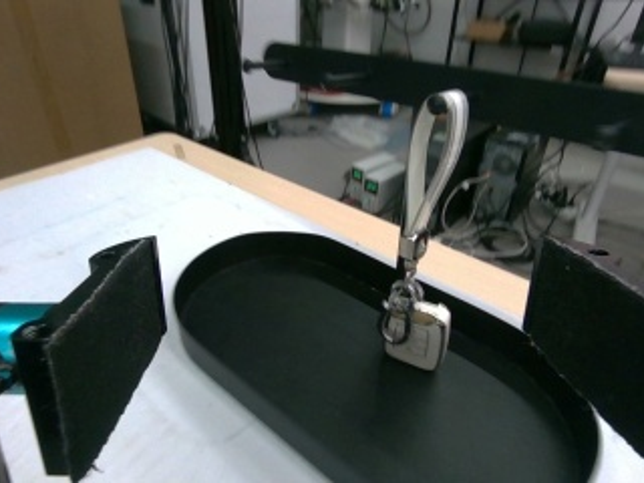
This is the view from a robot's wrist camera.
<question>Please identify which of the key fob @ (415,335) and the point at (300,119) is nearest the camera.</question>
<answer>key fob @ (415,335)</answer>
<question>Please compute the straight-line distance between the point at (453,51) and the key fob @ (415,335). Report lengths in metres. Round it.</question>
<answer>3.04</answer>
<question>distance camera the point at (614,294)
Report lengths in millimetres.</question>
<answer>77</answer>
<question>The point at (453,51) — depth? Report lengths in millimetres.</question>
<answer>2913</answer>
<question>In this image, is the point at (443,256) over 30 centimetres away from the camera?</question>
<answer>Yes.</answer>
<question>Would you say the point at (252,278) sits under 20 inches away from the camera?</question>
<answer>Yes.</answer>
